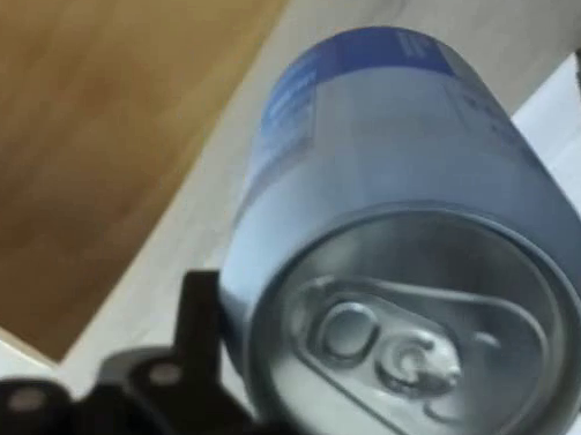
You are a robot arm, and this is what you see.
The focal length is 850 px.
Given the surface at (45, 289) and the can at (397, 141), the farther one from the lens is the surface at (45, 289).
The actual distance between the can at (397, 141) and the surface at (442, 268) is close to one inch.
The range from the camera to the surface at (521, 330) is six inches.
